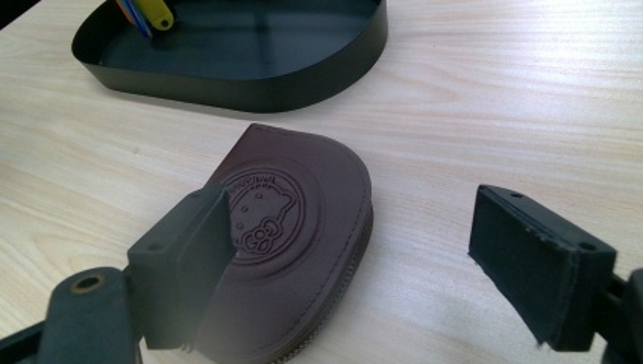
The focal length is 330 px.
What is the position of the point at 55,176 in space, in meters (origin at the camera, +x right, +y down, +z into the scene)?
(-0.199, -0.004, 0.245)

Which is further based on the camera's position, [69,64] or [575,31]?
[69,64]

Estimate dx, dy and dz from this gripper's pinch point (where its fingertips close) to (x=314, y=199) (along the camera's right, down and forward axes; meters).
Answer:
(-0.012, 0.002, 0.037)

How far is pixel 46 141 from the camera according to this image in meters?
0.273

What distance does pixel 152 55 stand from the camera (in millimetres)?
311

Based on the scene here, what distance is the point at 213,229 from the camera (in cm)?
8.3

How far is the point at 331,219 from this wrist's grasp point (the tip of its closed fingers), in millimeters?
32

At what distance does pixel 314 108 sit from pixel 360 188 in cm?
9.2

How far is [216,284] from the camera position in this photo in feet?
0.277

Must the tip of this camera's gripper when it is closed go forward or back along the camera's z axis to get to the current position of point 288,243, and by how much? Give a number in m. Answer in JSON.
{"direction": "forward", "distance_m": 0.028}

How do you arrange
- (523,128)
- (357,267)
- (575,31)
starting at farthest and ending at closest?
1. (575,31)
2. (523,128)
3. (357,267)

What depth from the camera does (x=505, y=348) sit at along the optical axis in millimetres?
125

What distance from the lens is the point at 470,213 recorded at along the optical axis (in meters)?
0.157

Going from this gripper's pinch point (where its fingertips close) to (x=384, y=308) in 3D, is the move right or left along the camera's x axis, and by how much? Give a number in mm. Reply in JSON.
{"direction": "right", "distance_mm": 19}

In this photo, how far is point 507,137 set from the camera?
0.175m

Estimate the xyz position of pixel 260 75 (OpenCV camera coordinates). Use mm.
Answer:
(-47, -81, 252)

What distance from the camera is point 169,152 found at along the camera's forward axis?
230 mm

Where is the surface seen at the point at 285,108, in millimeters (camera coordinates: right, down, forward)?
(-24, -49, 222)

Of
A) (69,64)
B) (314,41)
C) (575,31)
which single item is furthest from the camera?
(69,64)

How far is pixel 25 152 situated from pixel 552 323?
14.24 inches

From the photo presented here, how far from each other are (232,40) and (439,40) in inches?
6.80

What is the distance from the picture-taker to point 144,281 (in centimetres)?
6.5

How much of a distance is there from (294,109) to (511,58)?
14.1cm

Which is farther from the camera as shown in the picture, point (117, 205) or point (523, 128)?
point (117, 205)

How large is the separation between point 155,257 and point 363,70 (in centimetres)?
19.3

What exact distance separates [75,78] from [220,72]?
0.565 ft
